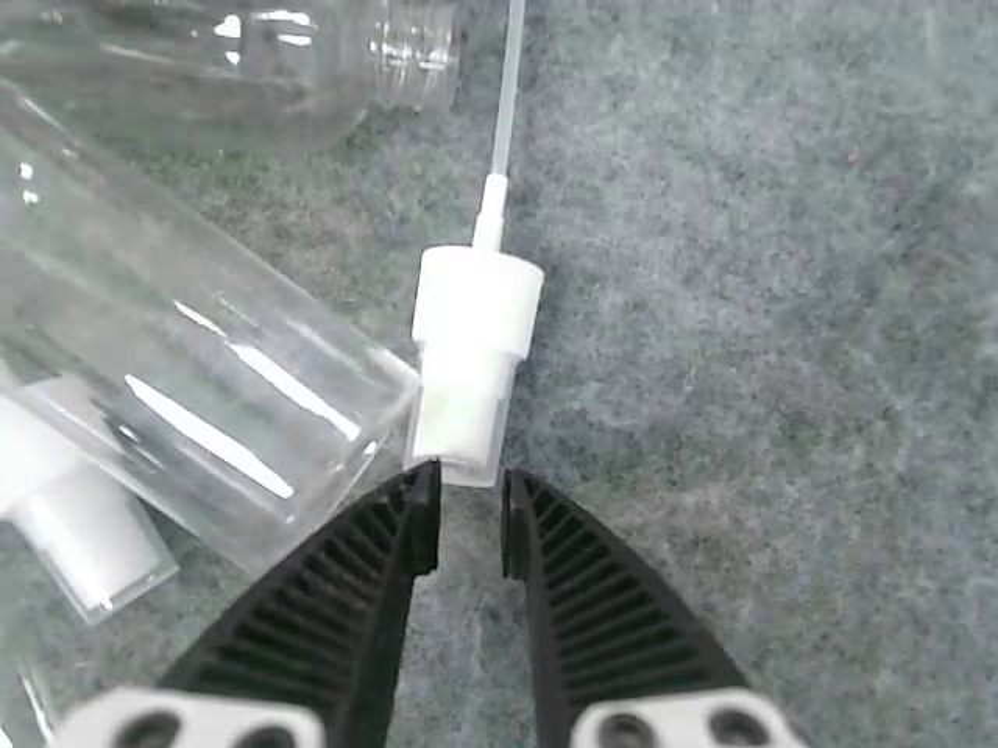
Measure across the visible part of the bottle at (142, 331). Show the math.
Actual size ≈ 5.0 cm
Edge pixels: (67, 436), (216, 229)
Size in pixels = √((216 - 67)² + (436 - 229)²) = 255 px
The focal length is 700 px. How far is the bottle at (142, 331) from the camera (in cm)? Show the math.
Distance from the camera = focal length · actual size / size in pixels = 700 · 5.0 / 255 = 13.7 cm
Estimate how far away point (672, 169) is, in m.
0.147
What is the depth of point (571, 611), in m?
0.094
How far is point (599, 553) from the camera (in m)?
0.107
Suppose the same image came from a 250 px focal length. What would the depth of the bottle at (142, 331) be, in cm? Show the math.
Distance from the camera = focal length · actual size / size in pixels = 250 · 5.0 / 255 = 4.9 cm
